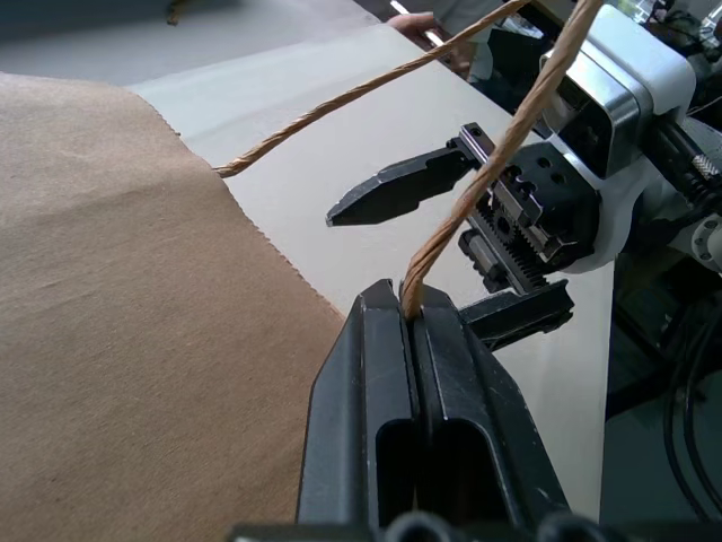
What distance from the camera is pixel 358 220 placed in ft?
0.64

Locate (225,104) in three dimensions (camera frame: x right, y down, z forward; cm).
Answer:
(-10.8, -13.4, 35.3)

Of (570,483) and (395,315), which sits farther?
(570,483)

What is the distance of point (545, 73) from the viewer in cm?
6.8

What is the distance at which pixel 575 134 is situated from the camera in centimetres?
16.6

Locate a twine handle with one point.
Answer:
[485, 169]

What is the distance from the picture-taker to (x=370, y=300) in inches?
3.19

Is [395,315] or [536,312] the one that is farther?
[536,312]

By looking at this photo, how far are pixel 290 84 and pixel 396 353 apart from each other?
40.3 cm

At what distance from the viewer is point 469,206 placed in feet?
0.26

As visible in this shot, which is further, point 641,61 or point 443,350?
point 641,61

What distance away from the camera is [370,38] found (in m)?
0.61

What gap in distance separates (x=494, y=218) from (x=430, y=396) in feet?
0.46

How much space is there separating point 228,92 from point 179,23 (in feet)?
0.35

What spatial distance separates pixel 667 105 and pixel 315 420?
151mm

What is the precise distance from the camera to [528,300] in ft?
0.56

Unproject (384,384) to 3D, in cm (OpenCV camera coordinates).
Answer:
(0.3, 1.6, 6.4)

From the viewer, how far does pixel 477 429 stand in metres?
0.06
